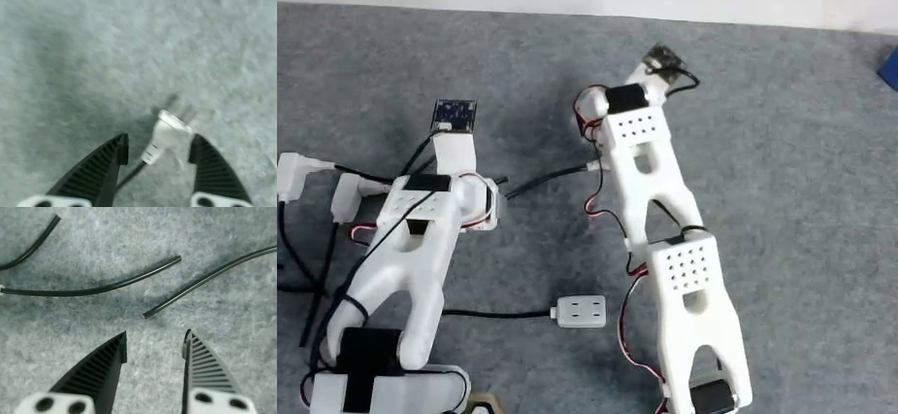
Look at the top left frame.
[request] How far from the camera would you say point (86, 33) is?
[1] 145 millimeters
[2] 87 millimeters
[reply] 1
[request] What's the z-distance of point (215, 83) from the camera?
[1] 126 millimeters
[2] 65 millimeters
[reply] 1
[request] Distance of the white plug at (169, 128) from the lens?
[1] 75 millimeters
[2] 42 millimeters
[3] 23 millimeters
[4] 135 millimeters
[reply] 4
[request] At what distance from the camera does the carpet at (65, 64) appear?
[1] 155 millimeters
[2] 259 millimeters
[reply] 1
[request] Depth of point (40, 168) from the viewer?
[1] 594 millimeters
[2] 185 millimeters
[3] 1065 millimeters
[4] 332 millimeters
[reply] 2
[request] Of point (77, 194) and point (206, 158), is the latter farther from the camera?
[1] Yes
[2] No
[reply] 1
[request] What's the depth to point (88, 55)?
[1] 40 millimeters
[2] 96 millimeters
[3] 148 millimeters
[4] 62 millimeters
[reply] 3
